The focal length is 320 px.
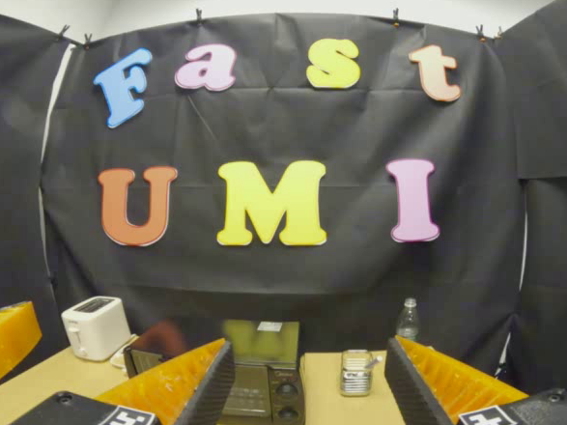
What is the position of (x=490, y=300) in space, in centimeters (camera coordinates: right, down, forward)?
(76.0, 36.6, 90.9)

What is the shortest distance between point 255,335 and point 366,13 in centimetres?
139.2

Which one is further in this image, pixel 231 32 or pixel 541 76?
pixel 231 32

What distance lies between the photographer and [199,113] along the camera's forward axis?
3.323 feet

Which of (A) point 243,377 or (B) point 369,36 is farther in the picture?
(B) point 369,36

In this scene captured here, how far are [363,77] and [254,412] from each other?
3.884 ft

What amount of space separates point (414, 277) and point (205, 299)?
724 millimetres

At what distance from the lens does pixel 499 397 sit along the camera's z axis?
0.068 m

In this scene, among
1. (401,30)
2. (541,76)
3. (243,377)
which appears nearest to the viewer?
(243,377)

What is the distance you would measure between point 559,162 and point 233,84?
1.159 metres

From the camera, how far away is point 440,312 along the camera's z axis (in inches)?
37.16

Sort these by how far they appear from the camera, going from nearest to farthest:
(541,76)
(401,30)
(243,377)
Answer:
(243,377) < (541,76) < (401,30)

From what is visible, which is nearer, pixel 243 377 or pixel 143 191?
pixel 243 377

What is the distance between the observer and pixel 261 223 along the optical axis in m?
1.009

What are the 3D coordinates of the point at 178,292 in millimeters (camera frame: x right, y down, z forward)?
(-366, 306, 986)

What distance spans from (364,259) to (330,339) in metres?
0.340

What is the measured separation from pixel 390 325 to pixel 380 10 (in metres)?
1.453

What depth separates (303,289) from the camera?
97.9cm

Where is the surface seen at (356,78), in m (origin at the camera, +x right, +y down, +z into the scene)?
(0.257, -0.555, 1.002)

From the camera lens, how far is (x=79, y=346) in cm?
68.0

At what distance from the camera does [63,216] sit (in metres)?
0.865

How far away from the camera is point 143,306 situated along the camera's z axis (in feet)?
3.077

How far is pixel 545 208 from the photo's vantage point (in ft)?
2.507
